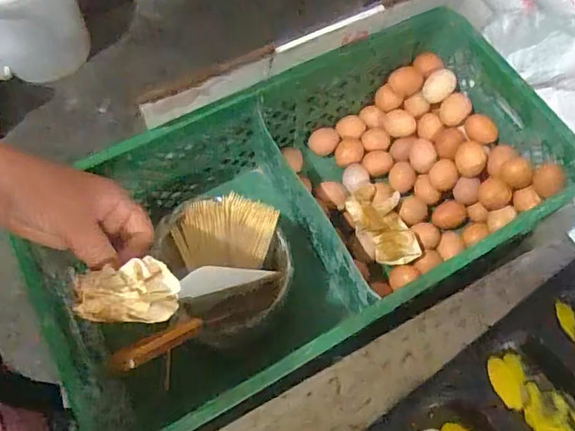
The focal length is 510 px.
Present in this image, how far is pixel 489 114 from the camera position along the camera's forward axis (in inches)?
29.31

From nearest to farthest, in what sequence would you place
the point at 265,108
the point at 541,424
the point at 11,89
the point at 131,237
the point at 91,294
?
the point at 91,294 < the point at 131,237 < the point at 541,424 < the point at 265,108 < the point at 11,89

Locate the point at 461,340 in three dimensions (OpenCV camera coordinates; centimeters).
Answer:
(17.7, 12.6, 52.4)

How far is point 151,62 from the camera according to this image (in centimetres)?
161.2

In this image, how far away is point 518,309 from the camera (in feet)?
1.752

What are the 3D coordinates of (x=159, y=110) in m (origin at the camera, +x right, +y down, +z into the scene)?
(-0.148, -0.122, 0.591)

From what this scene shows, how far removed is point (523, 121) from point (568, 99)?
1.052 feet

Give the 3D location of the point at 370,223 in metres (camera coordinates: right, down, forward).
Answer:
(0.115, 0.011, 0.706)

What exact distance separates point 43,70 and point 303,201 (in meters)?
1.111

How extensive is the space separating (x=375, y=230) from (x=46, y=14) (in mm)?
1101

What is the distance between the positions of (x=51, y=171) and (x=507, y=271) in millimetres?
465

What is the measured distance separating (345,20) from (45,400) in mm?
539

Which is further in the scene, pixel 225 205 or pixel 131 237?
pixel 225 205

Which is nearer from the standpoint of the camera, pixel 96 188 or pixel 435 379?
pixel 96 188

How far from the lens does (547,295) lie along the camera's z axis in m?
0.535

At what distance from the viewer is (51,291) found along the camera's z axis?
1.890 ft

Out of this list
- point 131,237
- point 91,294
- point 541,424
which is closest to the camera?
point 91,294

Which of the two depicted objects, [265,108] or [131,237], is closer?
[131,237]

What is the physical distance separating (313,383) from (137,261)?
24.1 cm

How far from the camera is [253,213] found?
0.646 m

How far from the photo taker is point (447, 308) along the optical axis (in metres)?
0.546

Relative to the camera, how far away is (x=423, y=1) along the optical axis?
2.259 feet

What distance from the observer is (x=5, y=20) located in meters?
1.289
